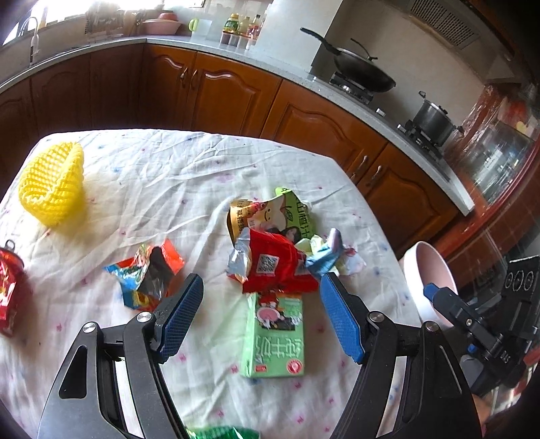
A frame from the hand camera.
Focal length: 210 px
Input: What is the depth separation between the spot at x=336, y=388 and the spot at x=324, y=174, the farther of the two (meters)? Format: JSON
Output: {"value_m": 0.223}
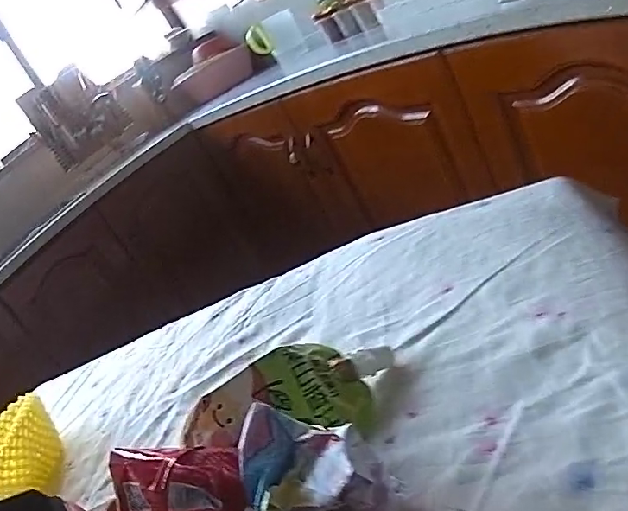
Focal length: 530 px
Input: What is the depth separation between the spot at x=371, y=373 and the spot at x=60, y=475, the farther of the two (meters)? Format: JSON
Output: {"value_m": 0.089}
